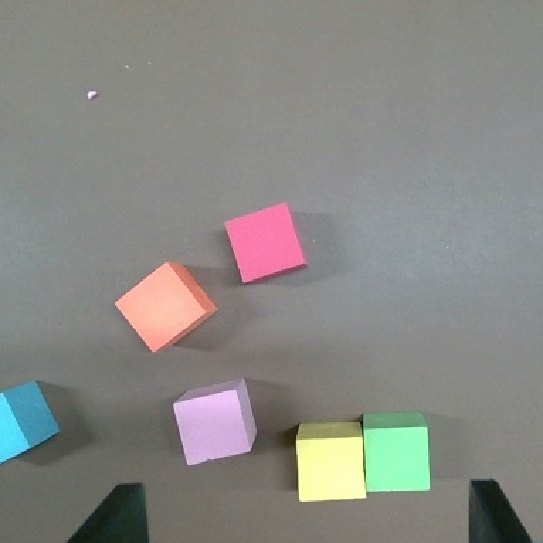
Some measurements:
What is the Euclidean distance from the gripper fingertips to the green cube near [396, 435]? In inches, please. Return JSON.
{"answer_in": 14.0}
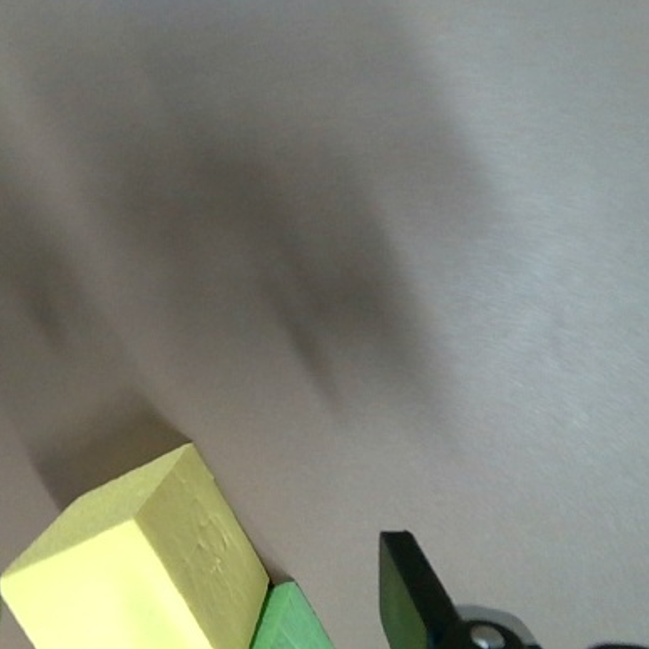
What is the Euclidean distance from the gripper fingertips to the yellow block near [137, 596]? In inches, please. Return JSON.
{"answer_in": 1.9}
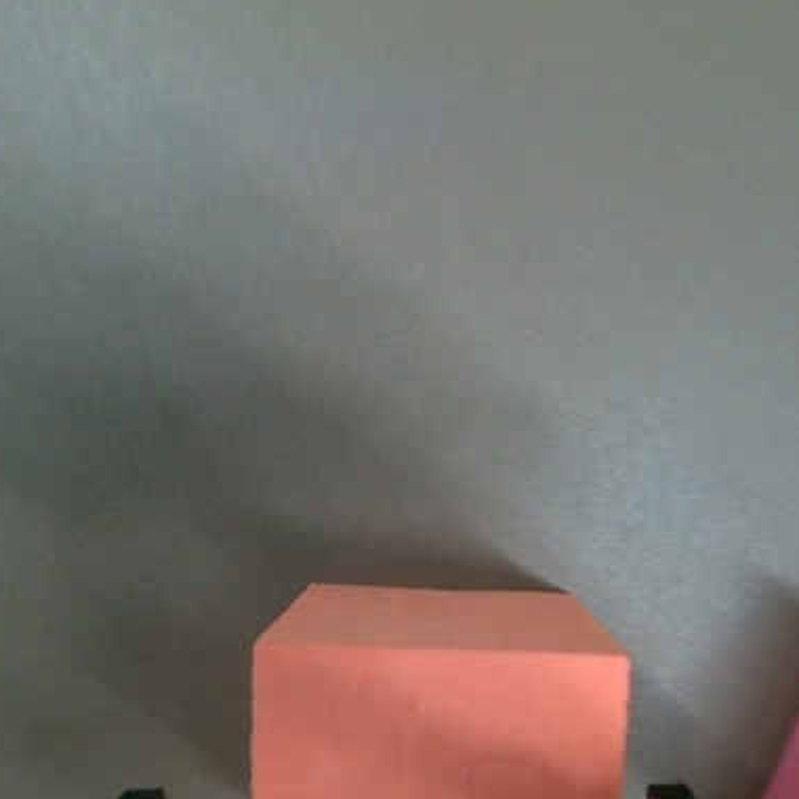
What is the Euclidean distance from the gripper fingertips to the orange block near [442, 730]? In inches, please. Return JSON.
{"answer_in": 1.7}
